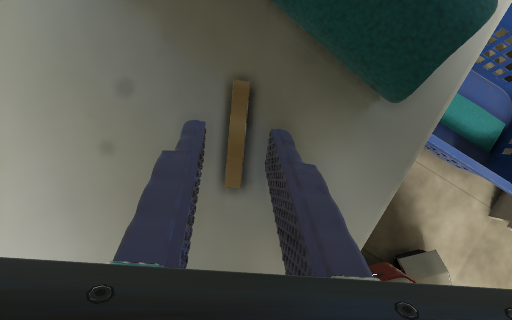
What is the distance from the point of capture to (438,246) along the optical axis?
3.685ft

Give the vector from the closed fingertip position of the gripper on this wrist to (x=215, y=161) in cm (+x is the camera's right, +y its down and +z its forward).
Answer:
(-1.7, 0.9, 5.6)

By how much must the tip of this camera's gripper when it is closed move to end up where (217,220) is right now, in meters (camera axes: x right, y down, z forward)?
(-0.016, 0.050, 0.056)

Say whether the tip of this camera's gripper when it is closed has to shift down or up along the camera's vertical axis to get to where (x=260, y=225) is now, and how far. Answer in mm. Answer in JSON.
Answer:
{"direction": "down", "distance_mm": 54}

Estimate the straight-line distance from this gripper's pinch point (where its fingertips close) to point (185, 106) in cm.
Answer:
7.4

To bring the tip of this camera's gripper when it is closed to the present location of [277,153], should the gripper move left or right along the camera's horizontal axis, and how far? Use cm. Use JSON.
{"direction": "right", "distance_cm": 2.1}

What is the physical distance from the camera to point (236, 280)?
7.6 cm

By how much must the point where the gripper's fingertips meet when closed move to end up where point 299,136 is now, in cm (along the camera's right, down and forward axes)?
(4.2, -0.8, 5.8)

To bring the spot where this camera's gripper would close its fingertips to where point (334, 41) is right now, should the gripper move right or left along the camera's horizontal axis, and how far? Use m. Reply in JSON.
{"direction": "right", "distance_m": 0.055}

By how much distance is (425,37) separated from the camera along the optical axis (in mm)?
190

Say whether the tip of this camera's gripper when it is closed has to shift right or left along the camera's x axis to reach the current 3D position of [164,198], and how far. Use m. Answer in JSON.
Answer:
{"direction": "left", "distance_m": 0.019}

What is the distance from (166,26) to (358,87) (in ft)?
0.465

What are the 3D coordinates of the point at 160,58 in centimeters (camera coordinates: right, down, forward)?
(-6.7, -7.1, 26.4)

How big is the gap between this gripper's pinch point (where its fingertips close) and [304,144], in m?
0.073

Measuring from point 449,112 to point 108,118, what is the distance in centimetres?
109.1

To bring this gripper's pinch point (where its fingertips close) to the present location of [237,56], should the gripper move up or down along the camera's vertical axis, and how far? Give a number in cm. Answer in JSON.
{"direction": "up", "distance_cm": 6.5}

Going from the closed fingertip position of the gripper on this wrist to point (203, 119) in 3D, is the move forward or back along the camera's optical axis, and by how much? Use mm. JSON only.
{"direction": "forward", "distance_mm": 56}

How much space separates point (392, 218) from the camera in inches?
44.14

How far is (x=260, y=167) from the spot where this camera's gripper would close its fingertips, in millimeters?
60

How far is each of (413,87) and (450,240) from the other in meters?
1.080
